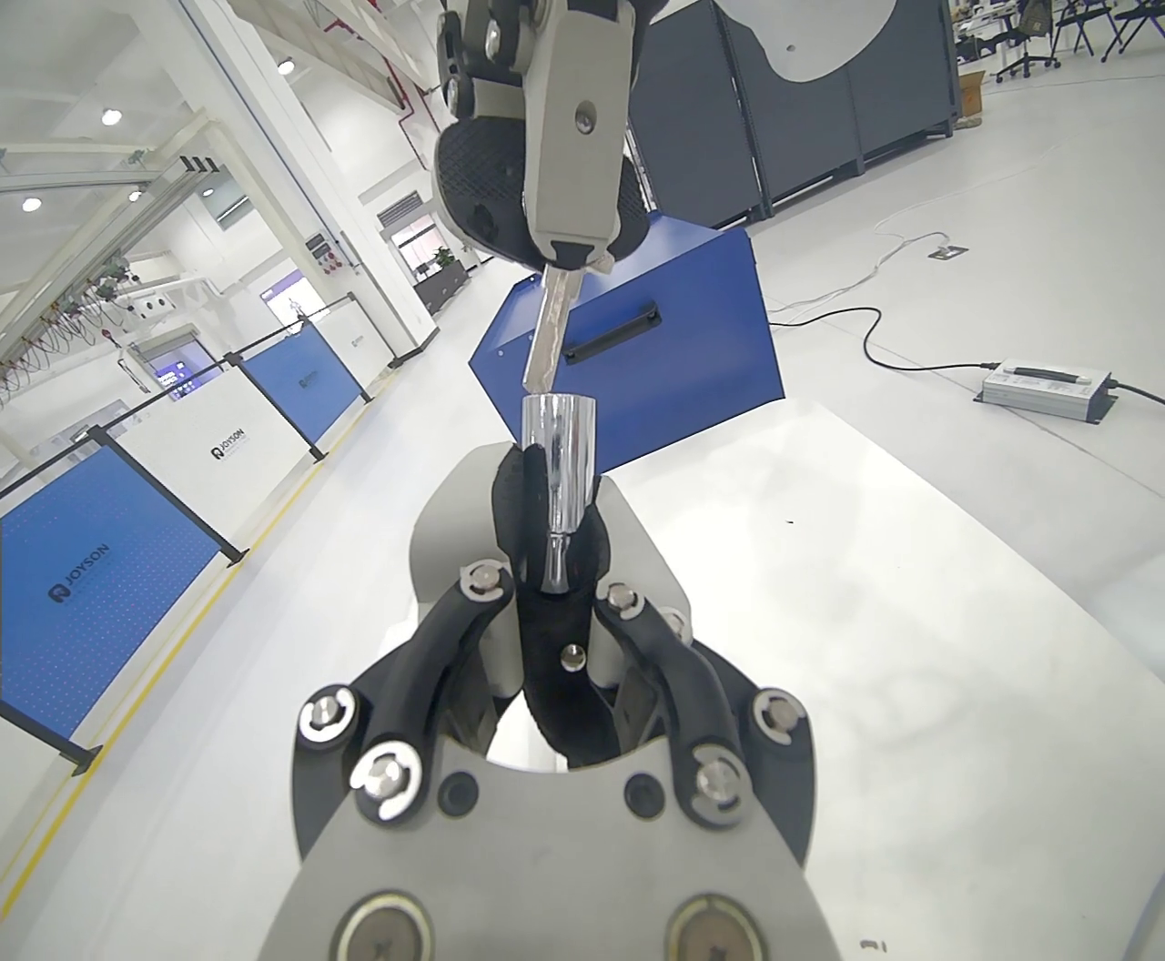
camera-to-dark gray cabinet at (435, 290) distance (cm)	731.8
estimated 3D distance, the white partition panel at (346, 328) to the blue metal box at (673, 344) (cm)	599.0
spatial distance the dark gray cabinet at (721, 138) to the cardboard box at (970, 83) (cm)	217.4
